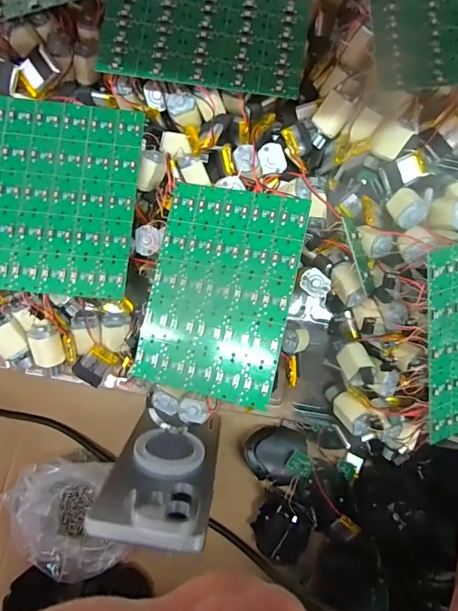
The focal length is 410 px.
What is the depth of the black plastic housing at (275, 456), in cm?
39.4
